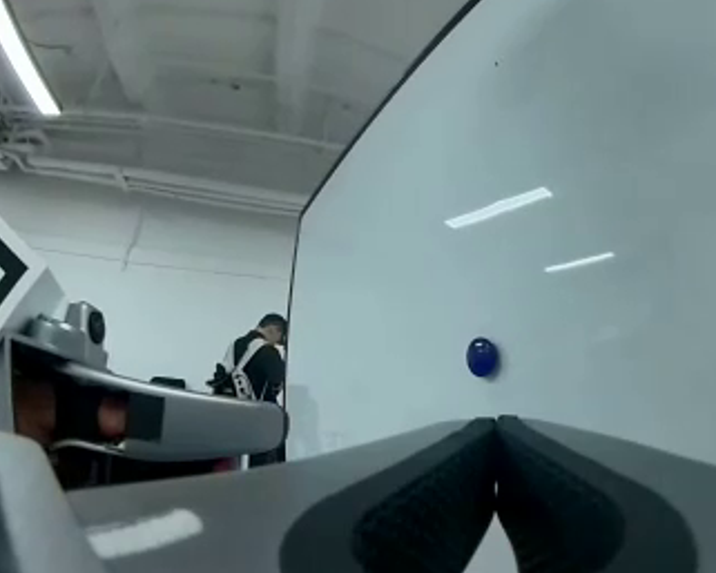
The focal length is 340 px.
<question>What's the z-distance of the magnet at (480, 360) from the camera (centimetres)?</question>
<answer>23.7 centimetres or so.</answer>
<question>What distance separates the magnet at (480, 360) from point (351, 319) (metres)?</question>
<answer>It comes to 0.292 metres.</answer>
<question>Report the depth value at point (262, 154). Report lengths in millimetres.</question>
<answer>Its depth is about 3186 millimetres.</answer>
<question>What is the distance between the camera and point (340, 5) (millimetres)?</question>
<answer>That's 2137 millimetres.</answer>
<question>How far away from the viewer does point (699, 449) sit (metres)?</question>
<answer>It's about 0.093 metres away.</answer>
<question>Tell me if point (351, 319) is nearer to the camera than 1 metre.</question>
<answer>Yes</answer>
